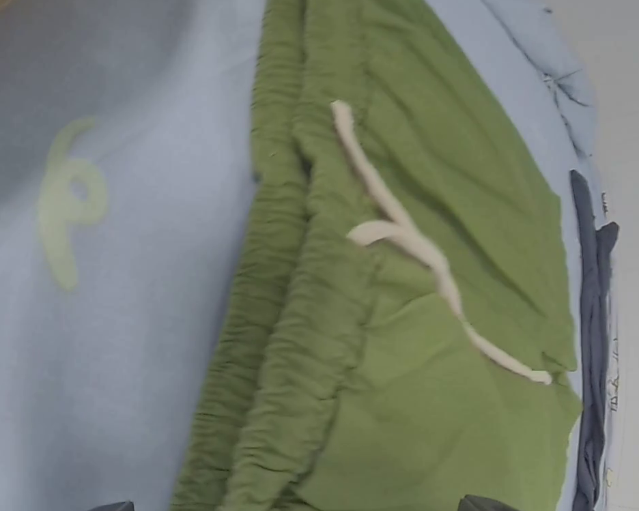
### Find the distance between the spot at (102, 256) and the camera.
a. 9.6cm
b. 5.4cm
a

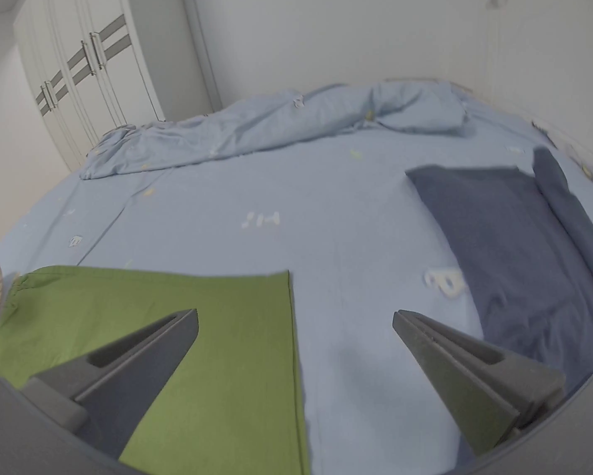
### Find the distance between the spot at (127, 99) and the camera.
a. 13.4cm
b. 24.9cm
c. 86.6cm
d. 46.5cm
c

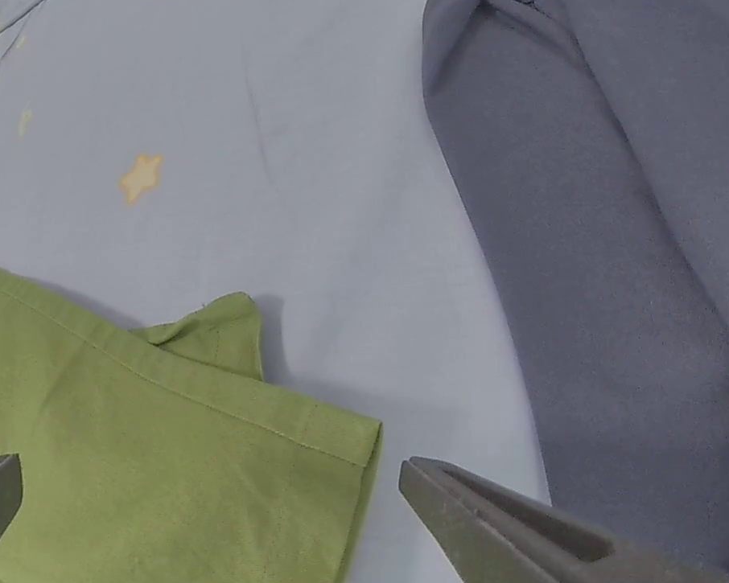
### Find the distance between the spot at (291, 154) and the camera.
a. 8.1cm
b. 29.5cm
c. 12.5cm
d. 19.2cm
d

